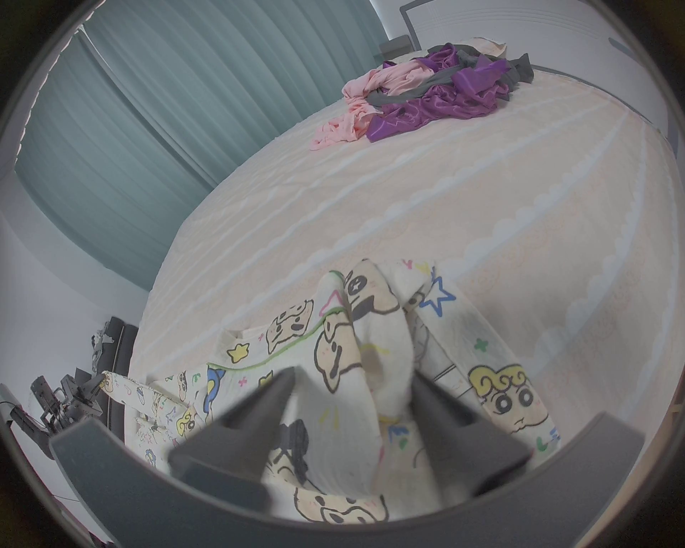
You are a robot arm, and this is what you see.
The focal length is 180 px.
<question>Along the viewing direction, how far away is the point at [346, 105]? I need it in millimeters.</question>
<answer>577</answer>
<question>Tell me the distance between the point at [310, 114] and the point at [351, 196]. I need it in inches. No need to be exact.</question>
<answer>55</answer>
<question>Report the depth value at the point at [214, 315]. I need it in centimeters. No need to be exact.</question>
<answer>22</answer>
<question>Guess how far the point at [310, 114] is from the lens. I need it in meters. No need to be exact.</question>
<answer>1.08</answer>
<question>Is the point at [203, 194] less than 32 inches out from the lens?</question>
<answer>No.</answer>
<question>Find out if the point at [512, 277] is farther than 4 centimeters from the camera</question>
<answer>Yes.</answer>
